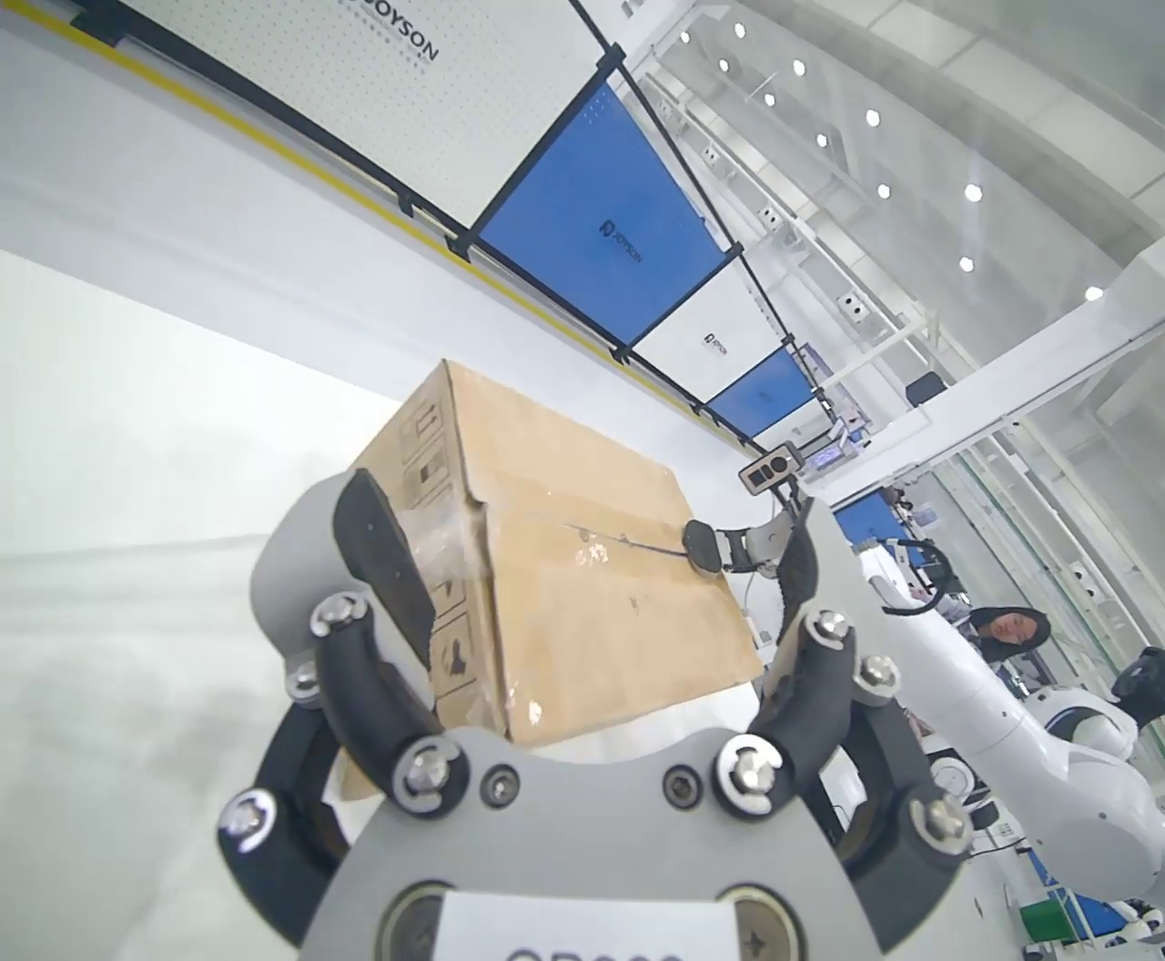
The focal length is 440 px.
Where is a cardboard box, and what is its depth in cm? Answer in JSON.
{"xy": [576, 619], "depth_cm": 26.0}
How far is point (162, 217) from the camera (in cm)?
101.9
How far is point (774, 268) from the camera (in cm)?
872.3
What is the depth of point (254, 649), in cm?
26.4
